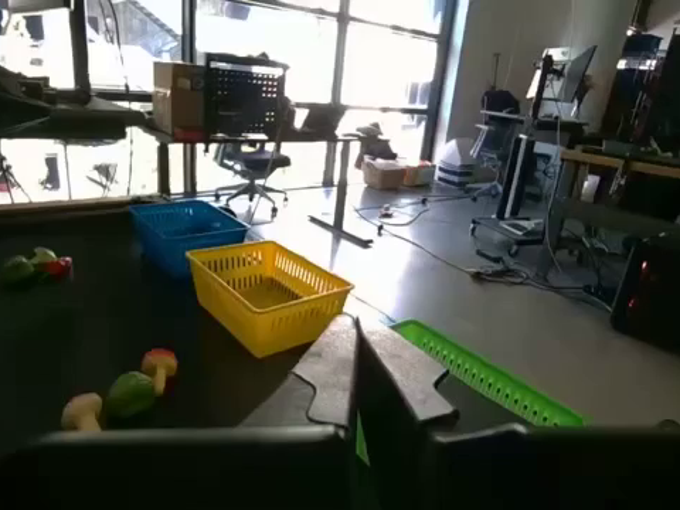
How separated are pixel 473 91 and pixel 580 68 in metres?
1.922

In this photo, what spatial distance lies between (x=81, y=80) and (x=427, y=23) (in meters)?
4.076

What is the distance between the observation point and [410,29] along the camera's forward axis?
174.09 inches

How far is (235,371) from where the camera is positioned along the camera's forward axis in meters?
0.394

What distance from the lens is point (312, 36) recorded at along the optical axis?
12.613 ft

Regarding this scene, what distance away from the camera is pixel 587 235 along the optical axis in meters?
3.313

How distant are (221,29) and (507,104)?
260.3cm

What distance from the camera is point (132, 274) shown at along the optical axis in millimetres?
556

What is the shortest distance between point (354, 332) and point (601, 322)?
9.602 feet

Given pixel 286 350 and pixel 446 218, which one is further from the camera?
pixel 446 218

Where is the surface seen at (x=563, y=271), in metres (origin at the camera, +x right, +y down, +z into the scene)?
(1.539, 0.113, 3.273)

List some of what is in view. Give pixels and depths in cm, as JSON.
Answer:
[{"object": "green basket", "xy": [488, 376], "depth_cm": 34.4}]

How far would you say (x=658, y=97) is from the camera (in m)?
2.763

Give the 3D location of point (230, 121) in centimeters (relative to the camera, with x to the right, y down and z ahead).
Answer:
(-63.1, -76.6, 262.8)

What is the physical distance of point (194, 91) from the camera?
95.27 inches

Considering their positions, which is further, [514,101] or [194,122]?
[514,101]

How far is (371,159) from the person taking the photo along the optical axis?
499.9cm

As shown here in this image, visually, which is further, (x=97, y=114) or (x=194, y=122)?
(x=194, y=122)
